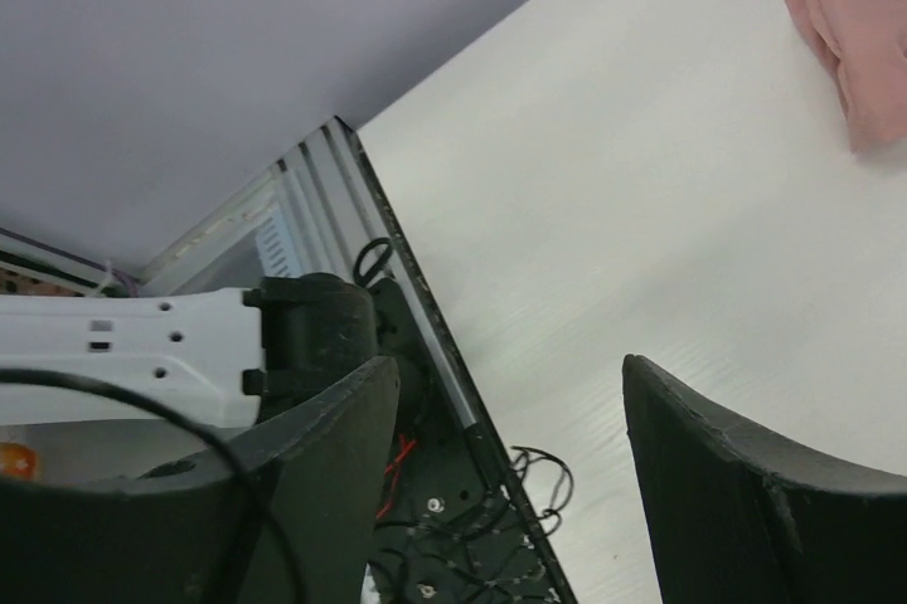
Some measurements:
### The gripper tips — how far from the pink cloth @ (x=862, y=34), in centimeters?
31.5 cm

